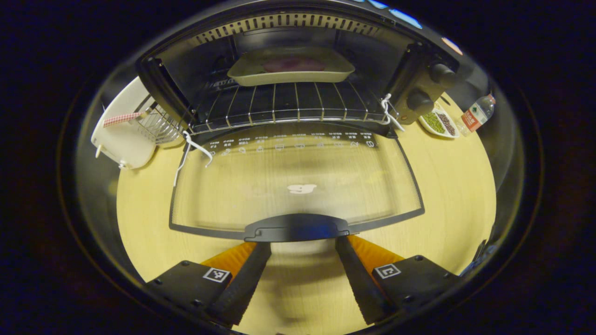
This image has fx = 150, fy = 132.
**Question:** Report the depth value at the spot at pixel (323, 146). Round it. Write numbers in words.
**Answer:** Nineteen centimetres.

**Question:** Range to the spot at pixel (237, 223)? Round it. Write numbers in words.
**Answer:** Sixteen centimetres.

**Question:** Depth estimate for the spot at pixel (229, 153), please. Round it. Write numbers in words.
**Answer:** Nineteen centimetres.

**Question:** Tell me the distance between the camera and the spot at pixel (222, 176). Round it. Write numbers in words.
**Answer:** Eighteen centimetres.

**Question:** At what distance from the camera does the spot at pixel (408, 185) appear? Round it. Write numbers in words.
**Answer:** Seventeen centimetres.

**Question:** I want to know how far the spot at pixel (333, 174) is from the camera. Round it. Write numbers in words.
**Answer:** Eighteen centimetres.

